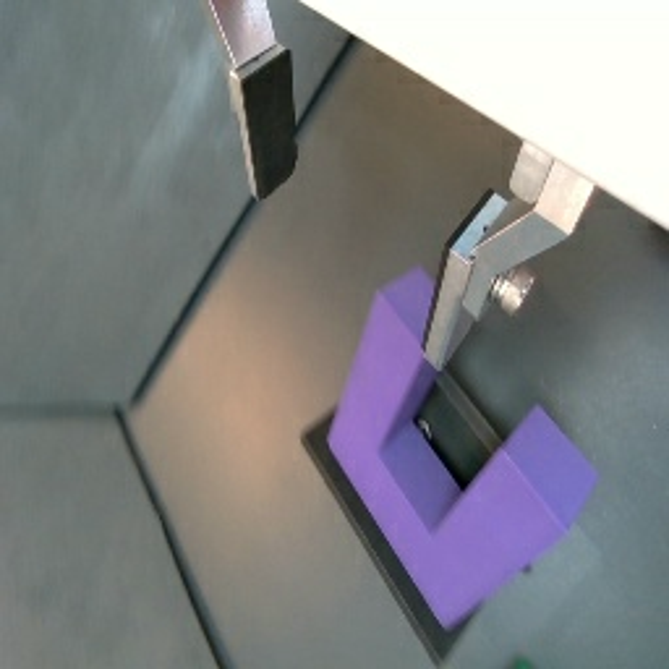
In terms of distance from the camera, does point x=228, y=390 exceed point x=526, y=615? Reply YES or NO.
Answer:
YES
Tell me if point x=550, y=573 is beyond 12cm from the camera. Reply YES or NO.
Answer:
YES
Looking at this photo, what's the depth of point x=578, y=249?
Answer:
Approx. 23.2cm
